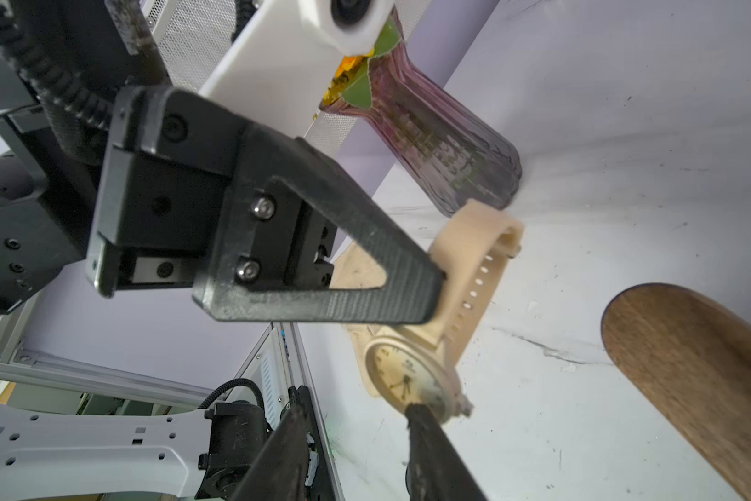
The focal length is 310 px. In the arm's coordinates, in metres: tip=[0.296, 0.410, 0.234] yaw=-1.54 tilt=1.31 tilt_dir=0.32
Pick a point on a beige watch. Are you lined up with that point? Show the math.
Beige watch: at (405, 381)
Where the gripper would land, going straight down: (597, 487)
Offset right in the image ≈ 0.017 m (measured in the arm's xy plane; from this camera angle, the point appears left of the landing spot)
Offset up in the image ≈ 0.008 m
Image right, in the arm's axes = (cos(yaw), sin(yaw)) = (cos(-1.54), sin(-1.54)) = (0.031, -1.000)
Image up, in the arm's axes = (-sin(yaw), cos(yaw)) = (1.000, 0.031)
Move = offset right × image right + offset up × image up = 0.017 × (0.031, -1.000) + 0.008 × (1.000, 0.031) = (0.009, -0.017) m
Goal = tip + move = (0.296, 0.410) + (0.009, -0.017) = (0.305, 0.393) m
Length of the move = √(0.009² + (-0.017)²) = 0.019 m
Lined up (within 0.02 m)? 0.019 < 0.02, so yes
